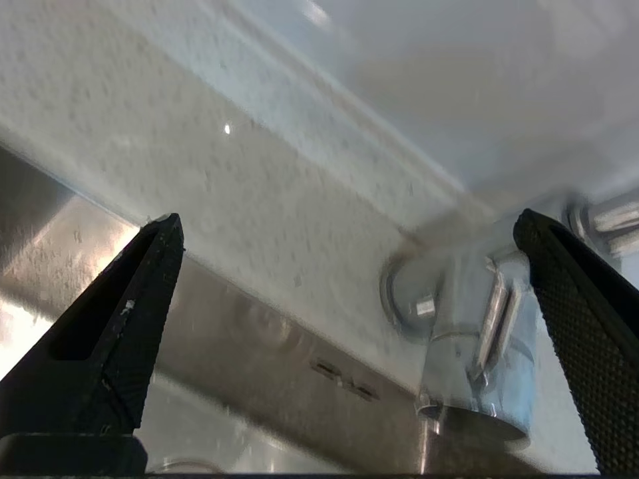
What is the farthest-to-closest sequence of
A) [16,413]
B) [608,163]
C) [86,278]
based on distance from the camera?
[86,278] → [608,163] → [16,413]

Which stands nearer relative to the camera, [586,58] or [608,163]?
[586,58]

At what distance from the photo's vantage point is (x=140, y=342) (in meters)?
0.088

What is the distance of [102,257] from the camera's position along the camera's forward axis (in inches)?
9.68

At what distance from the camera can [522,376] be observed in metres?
0.172

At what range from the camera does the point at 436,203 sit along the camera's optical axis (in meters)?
0.268

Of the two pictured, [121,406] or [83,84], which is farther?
[83,84]

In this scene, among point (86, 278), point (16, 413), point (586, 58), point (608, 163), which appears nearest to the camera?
point (16, 413)

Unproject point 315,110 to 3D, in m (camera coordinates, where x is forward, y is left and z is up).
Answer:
(0.254, 0.003, 0.076)

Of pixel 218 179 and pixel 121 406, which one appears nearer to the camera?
pixel 121 406

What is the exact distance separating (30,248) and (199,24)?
0.169 m

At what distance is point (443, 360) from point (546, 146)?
129 mm

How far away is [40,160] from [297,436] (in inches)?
12.26

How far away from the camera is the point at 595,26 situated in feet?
0.585

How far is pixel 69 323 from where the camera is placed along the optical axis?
0.260ft

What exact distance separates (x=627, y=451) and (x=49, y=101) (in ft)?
0.819

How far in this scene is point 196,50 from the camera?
0.803 feet

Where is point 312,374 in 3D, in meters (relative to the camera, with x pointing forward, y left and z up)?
(0.284, 0.005, -0.089)

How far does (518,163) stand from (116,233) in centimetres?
22.0

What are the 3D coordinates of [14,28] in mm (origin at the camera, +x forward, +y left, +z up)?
(210, 150, 104)

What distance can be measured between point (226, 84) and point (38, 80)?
3.77 inches

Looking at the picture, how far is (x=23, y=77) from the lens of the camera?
8.04 inches

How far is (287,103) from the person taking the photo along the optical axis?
0.255 m
